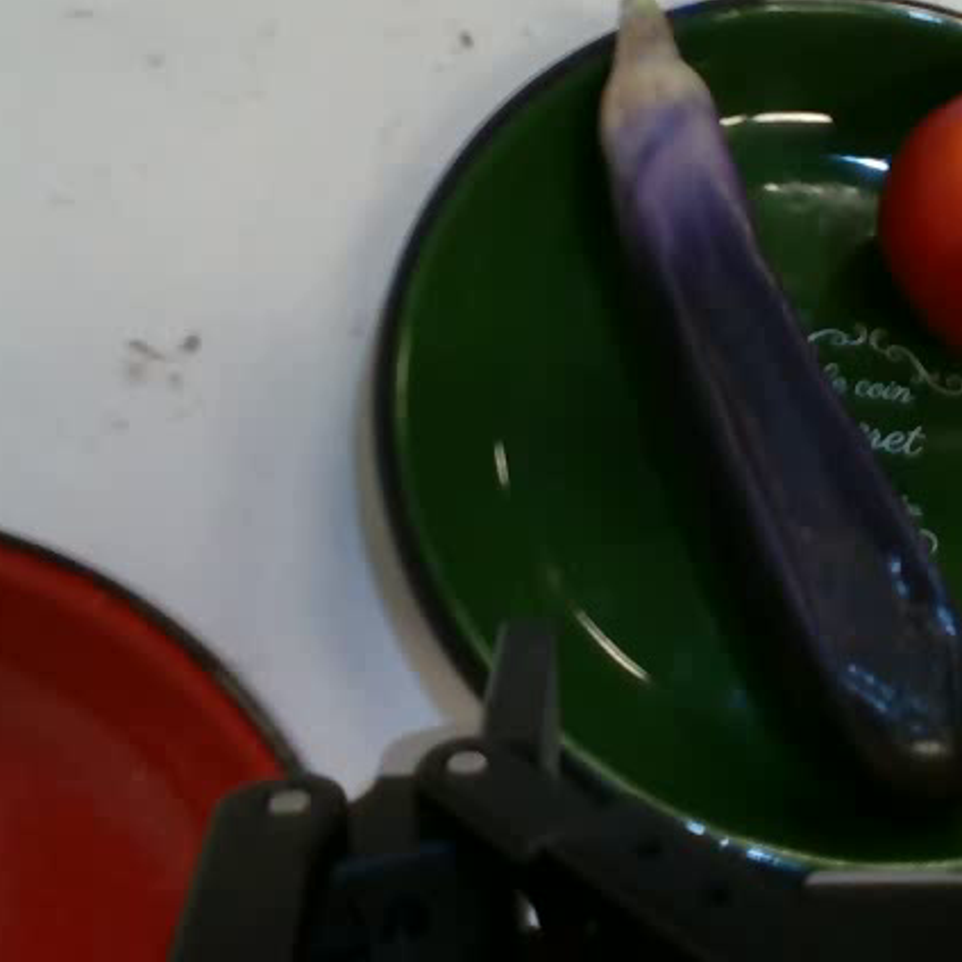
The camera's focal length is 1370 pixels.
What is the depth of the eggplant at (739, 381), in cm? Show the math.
Physical span ≈ 18.2 cm
Opposite edges: (601, 100), (948, 804)
Apparent span = √((948 − 601)² + (804 − 100)²) = 785 px
Distance = focal length × physical span / apparent span = 1370 × 18.2 / 785 = 31.8 cm
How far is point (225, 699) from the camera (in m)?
0.279
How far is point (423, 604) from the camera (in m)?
0.296
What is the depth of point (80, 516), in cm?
32.4
